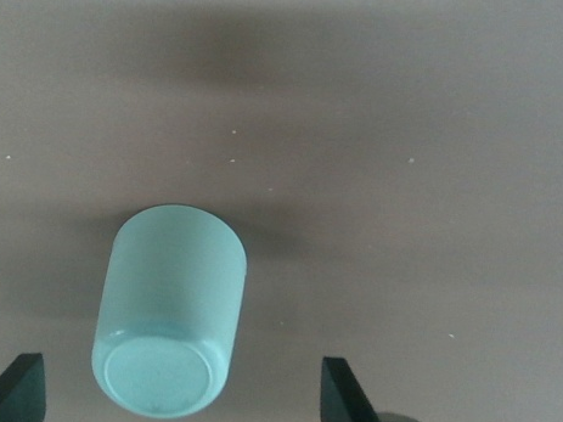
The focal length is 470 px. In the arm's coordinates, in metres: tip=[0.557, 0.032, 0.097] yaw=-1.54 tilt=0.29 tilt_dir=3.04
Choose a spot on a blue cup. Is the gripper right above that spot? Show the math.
Blue cup: pixel (179, 262)
Where the gripper would land: (192, 326)
Gap right in the picture ~ -0.009 m
Gap up in the picture ~ 0.008 m
Picture right, in the arm's axes = (cos(yaw), sin(yaw)) = (cos(-1.54), sin(-1.54)) = (0.031, -1.000)
Picture up, in the arm's axes = (-sin(yaw), cos(yaw)) = (1.000, 0.031)
Move = gap right * picture right + gap up * picture up = -0.009 * (0.031, -1.000) + 0.008 * (1.000, 0.031) = (0.008, 0.009) m
Goal = tip + move = (0.557, 0.032) + (0.008, 0.009) = (0.565, 0.041) m
Distance to move = sqrt(0.008**2 + 0.009**2) = 0.012 m
Lined up (within 0.02 m)? 0.012 < 0.02, so yes
